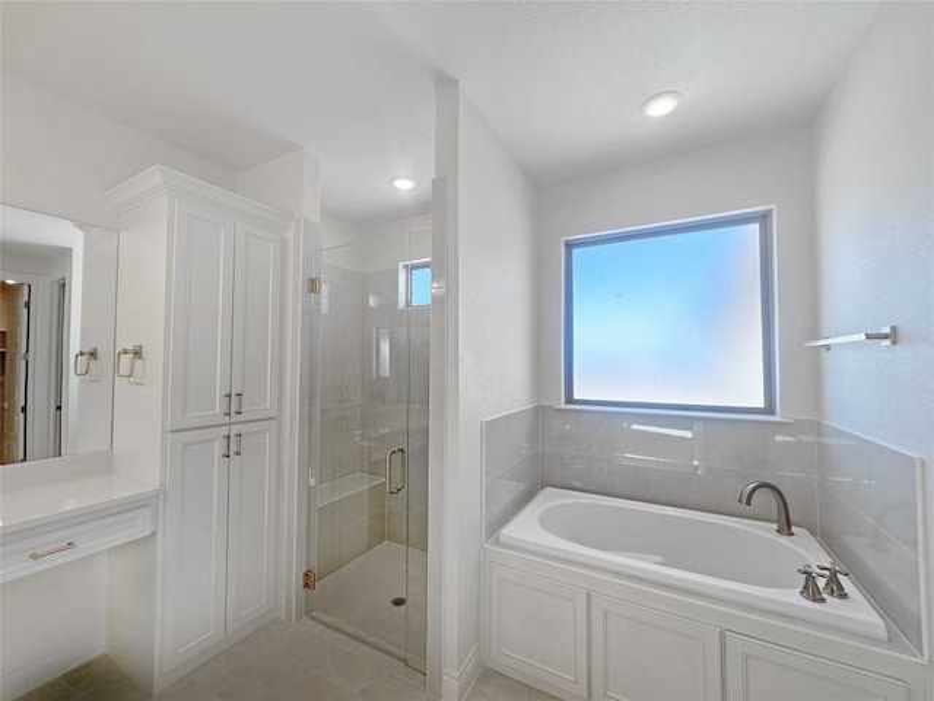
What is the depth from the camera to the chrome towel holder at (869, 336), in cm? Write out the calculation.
Edges: (806, 342), (896, 337)
Actual span parallel to the image plane ≈ 30.6 cm
Apparent span = √((896 − 806)² + (342 − 337)²) = 90 px
Focal length ≈ 380 px
Depth = focal length × actual span / apparent span = 380 × 30.6 / 90 = 129.2 cm
